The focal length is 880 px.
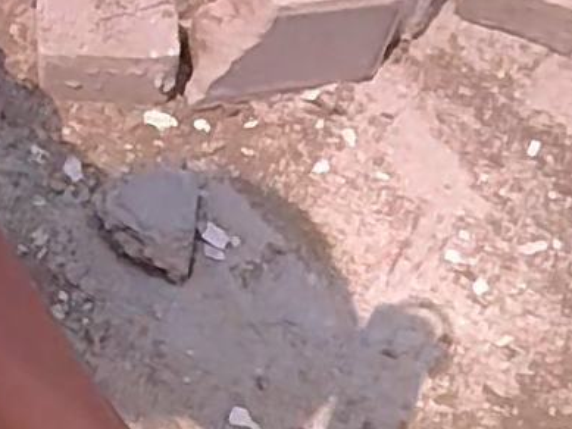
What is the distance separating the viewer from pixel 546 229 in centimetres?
70.9

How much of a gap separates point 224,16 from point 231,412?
29.4 cm

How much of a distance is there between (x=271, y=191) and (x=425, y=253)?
0.407ft

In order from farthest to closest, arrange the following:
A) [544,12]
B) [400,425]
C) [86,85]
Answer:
[544,12] → [86,85] → [400,425]

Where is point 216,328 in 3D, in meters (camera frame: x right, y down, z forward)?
(-0.048, 0.079, 0.602)

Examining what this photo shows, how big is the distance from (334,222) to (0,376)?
43.7cm

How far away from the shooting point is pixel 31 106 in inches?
26.07

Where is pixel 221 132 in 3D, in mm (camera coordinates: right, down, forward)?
(-52, -64, 692)

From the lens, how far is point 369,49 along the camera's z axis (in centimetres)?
69.8

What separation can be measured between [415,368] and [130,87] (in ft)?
0.973

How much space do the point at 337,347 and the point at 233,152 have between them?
172 mm

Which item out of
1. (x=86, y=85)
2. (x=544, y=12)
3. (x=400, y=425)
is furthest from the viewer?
(x=544, y=12)

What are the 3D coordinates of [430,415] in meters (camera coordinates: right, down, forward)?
(0.096, 0.136, 0.605)

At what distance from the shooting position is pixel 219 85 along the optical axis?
26.86 inches

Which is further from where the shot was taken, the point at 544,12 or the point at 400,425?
the point at 544,12

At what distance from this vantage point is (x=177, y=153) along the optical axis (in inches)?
26.32

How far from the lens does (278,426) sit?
57.3cm

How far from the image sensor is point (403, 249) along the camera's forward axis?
2.199 ft

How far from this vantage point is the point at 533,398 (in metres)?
0.630

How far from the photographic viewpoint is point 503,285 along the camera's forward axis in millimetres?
676

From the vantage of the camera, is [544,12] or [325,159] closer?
[325,159]

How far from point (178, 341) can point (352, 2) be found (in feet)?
0.895

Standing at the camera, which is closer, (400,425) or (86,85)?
(400,425)
